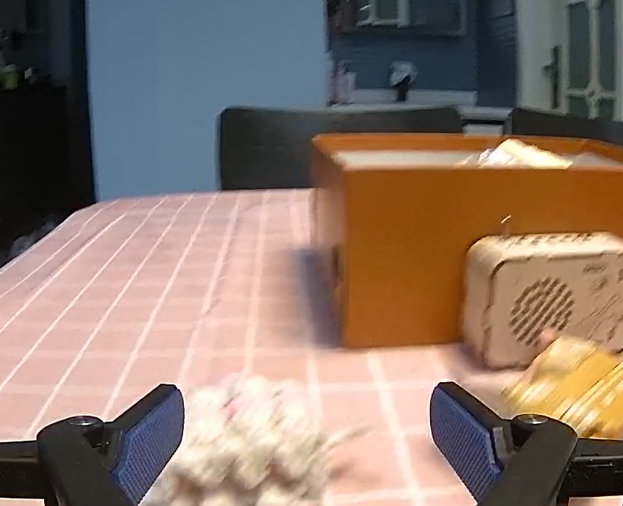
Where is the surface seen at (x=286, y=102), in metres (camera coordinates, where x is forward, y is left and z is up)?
(2.054, 0.091, 0.555)

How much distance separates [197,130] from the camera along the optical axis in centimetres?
206.2

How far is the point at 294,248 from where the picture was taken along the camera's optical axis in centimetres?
57.6

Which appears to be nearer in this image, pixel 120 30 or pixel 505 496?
pixel 505 496

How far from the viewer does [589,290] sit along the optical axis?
1.006 ft

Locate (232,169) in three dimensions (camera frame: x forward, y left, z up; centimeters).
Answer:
(88.6, 12.4, 13.3)

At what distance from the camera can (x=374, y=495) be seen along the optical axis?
226mm

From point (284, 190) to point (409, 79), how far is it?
1.849 meters

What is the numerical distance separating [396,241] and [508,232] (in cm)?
7.0

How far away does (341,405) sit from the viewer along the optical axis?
0.978 feet

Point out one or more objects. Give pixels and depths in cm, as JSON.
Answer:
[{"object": "pink checked tablecloth", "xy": [166, 297], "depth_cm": 45.1}]

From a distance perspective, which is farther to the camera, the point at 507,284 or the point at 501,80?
the point at 501,80

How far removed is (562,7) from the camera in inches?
74.00

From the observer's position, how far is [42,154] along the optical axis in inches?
125.49

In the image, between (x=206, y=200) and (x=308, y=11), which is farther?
(x=308, y=11)

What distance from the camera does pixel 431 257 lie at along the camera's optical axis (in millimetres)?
333

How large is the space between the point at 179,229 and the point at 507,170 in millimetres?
433

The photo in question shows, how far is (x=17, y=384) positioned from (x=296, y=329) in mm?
191
